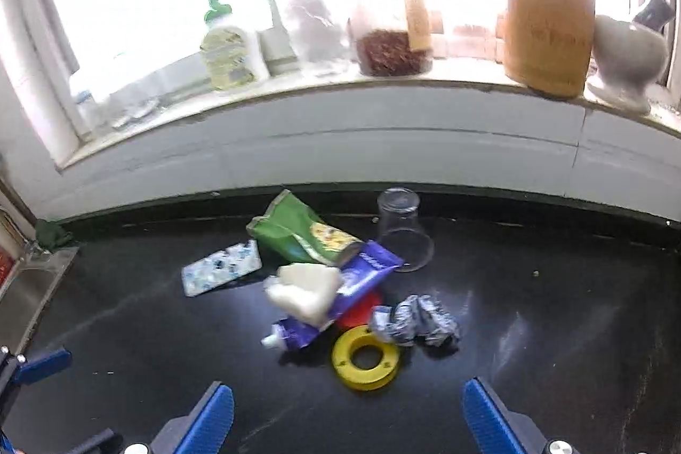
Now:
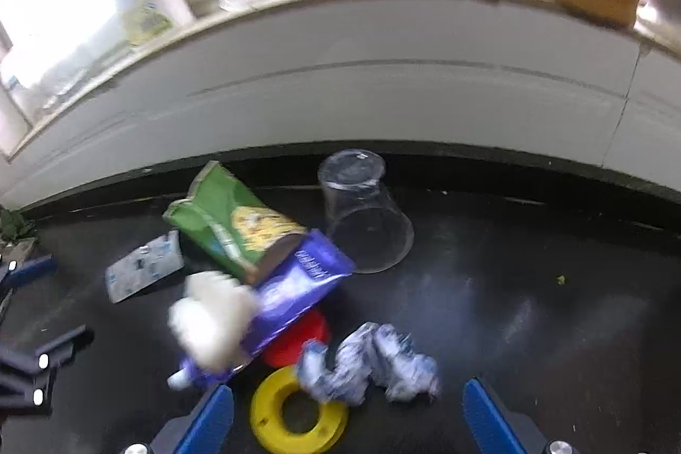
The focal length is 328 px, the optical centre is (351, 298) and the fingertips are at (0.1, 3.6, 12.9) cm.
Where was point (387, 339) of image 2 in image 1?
[426, 302]
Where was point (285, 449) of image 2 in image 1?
[357, 380]
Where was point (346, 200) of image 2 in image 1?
[394, 219]
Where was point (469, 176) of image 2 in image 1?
[470, 208]
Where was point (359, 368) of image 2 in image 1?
[410, 320]
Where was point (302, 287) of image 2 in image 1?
[368, 274]
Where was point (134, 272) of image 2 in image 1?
[213, 271]
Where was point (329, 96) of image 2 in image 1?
[377, 150]
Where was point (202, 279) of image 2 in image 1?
[296, 267]
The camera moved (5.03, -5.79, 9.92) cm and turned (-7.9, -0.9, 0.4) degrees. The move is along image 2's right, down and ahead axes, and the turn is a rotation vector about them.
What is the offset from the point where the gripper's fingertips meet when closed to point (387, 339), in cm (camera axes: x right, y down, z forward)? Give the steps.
Same point in image 1: (426, 302)
Lens distortion: small
With the camera's turn undone = (426, 302) rotated by (7.9, 0.9, -0.4) degrees = (432, 256)
Disparity in y = 256 − 339 = -83 px
Pixels from centre = 256 − 298 = -42 px
Depth = (focal length × move down − pixels from centre × move ahead) ÷ disparity = (328 × (-5.79) − (-42) × 9.92) ÷ (-83) = (-1899.12 − (-416.64)) ÷ (-83) = -1482.48 ÷ (-83) = 17.9 cm
Right of the camera = (x − centre x) × depth ÷ focal length = (387 − 351) × 17.9 ÷ 328 = 2.0 cm
Down from the camera = (y − centre y) × depth ÷ focal length = (339 − 298) × 17.9 ÷ 328 = 2.2 cm
From the fingertips = (right, down, depth) − fingertips = (2.0, 2.2, 17.9) − (0.1, 3.6, 12.9) = (1.9, -1.4, 5.0) cm
Between the fingers? no
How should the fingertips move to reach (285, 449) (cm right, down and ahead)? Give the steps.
Same point in image 1: (357, 380)
Lens distortion: too large to triangulate
Depth by eye ≈ 17.4 cm
Right of the camera ≈ -3.9 cm
Down from the camera ≈ 8.8 cm
From the fingertips = (right, down, depth) − fingertips = (-3.9, 8.8, 17.4) − (0.1, 3.6, 12.9) = (-4.0, 5.2, 4.5) cm
Between the fingers? no
